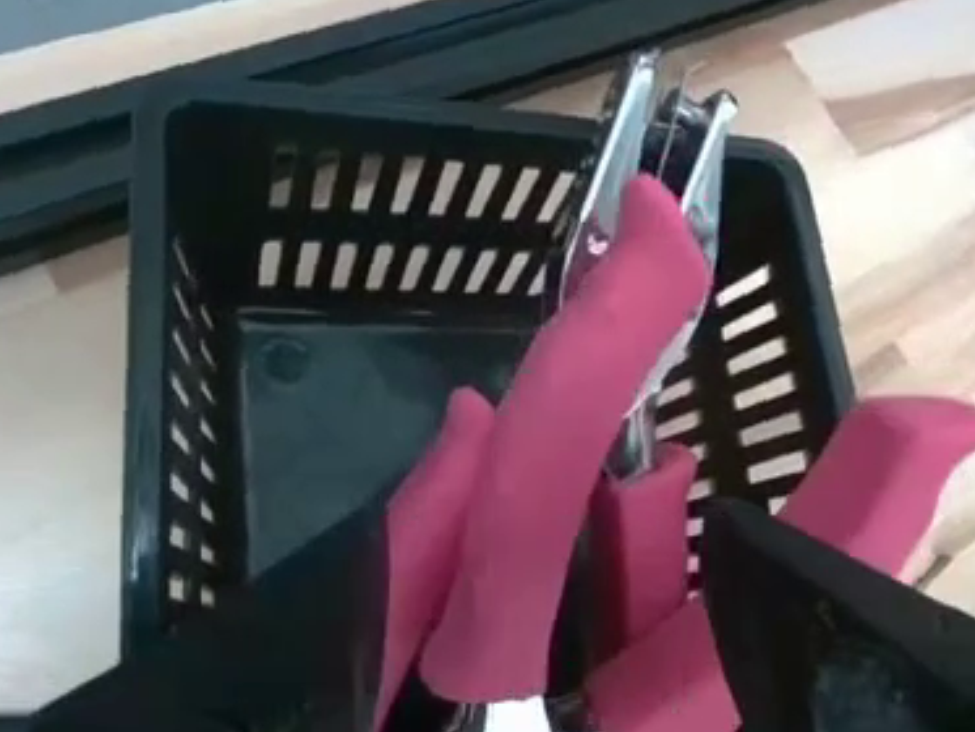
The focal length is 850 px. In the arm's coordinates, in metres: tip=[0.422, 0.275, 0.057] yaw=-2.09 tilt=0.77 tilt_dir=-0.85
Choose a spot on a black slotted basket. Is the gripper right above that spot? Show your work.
Black slotted basket: pixel (348, 218)
Going straight down, the gripper lands at: (548, 540)
Offset right in the image ~ -0.026 m
Offset up in the image ~ 0.061 m
Image right, in the arm's axes = (cos(yaw), sin(yaw)) = (cos(-2.09), sin(-2.09)) = (-0.496, -0.868)
Image up, in the arm's axes = (-sin(yaw), cos(yaw)) = (0.868, -0.496)
Move = offset right * image right + offset up * image up = -0.026 * (-0.496, -0.868) + 0.061 * (0.868, -0.496) = (0.066, -0.008) m
New position = tip + move = (0.422, 0.275) + (0.066, -0.008) = (0.488, 0.267) m
Length of the move = sqrt(0.066**2 + (-0.008)**2) = 0.066 m
Lined up (within 0.02 m)? 0.066 >= 0.02, so no
